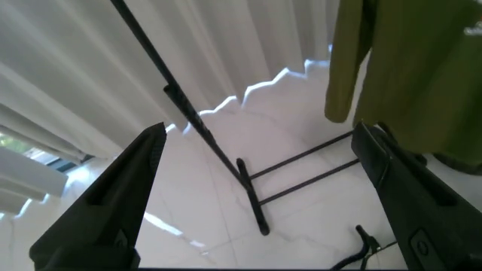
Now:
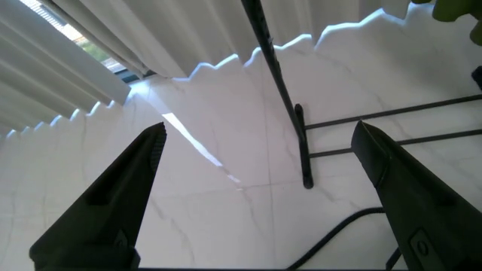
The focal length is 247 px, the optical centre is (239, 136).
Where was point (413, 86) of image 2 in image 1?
[326, 123]
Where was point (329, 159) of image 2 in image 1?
[277, 202]
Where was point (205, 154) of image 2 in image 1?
[160, 228]
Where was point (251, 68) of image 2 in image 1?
[190, 134]
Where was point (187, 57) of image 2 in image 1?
[125, 135]
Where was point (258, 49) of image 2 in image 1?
hidden
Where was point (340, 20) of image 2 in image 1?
[256, 81]
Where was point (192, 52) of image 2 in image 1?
[129, 130]
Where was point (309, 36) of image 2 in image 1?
[235, 97]
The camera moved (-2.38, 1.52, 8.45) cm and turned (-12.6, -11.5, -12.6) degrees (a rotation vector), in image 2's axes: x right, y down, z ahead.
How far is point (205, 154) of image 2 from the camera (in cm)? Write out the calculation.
In image 1: (160, 228)
Lens distortion: small
Corrected for the turn = (160, 228) rotated by (12.6, 11.5, 12.6) degrees = (204, 155)
Parallax in x = 204 - 205 = -1 px, too small to triangulate
Estimated depth ~ 126.6 cm
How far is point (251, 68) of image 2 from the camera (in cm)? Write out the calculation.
In image 1: (190, 134)
Lens distortion: small
Corrected for the turn = (190, 134) rotated by (12.6, 11.5, 12.6) degrees = (247, 74)
Parallax in y = 74 - 68 = 6 px, too small to triangulate
Estimated depth ~ 143.0 cm
